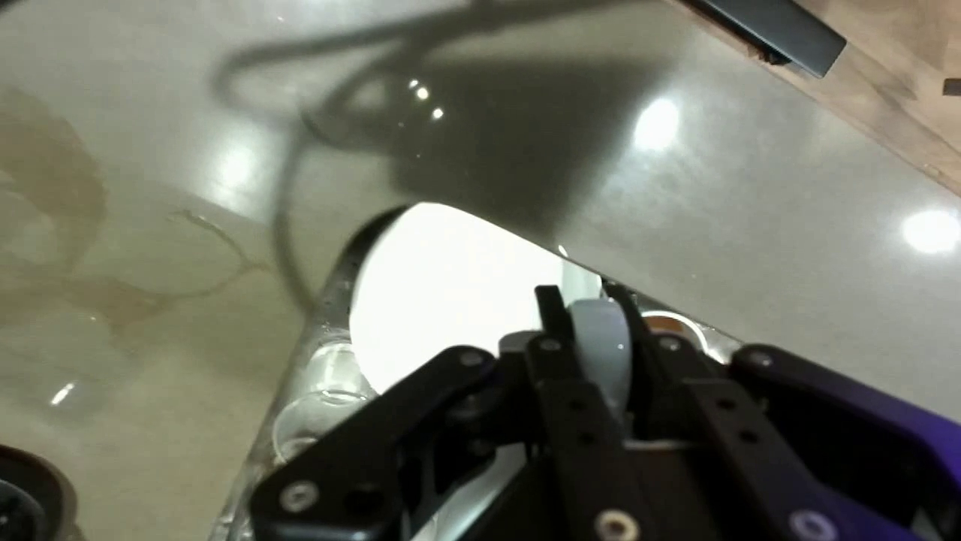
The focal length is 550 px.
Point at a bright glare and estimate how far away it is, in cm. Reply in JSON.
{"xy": [932, 228], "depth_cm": 22.6}
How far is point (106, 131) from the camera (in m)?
0.180
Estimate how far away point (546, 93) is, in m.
0.191
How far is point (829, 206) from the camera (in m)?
0.218
